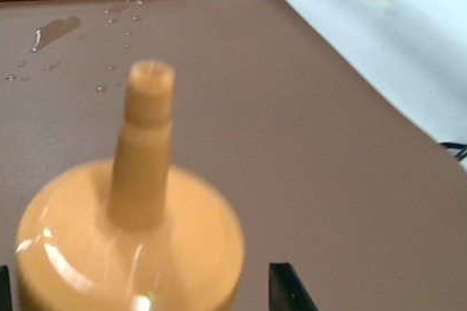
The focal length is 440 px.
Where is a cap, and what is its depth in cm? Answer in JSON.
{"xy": [131, 261], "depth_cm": 13.1}
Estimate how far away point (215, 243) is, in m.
0.14
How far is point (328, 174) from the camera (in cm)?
34.6
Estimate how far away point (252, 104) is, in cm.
39.8
